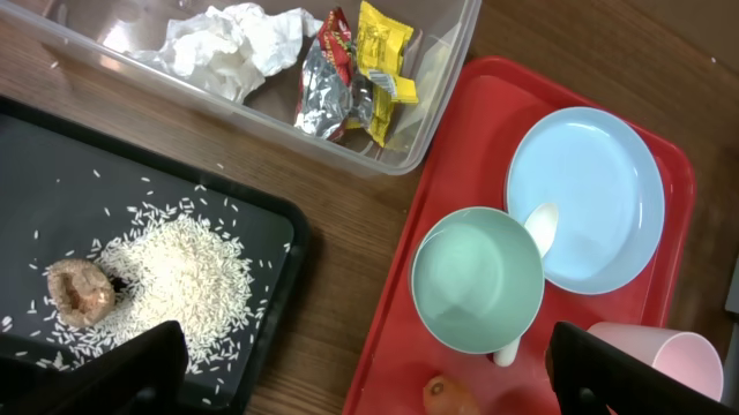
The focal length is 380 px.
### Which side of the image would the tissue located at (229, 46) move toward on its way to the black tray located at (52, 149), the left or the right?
Left.

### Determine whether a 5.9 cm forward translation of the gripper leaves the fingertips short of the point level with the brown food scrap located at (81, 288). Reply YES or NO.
YES.

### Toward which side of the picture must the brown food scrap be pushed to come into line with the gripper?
Right.

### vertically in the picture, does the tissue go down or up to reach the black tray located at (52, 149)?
Down.

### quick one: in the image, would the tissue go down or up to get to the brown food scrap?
Down.

